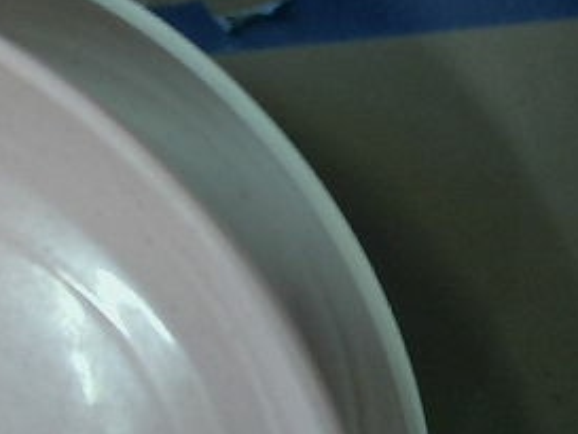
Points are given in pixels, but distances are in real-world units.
Operator: Judging from the image, how far is the point at (555, 161) from the point at (568, 53)?
Robot: 1.8 centimetres
Operator: Please report the distance between the lens and the point at (32, 291).
Robot: 17.3 centimetres
Operator: Quick one: depth of the point at (253, 145)?
Robot: 17.3 centimetres
Operator: How far does the point at (428, 320) sit from the point at (536, 350)?
Robot: 2.0 centimetres
Operator: What depth does the camera see the point at (555, 161) at?
Robot: 16.7 centimetres
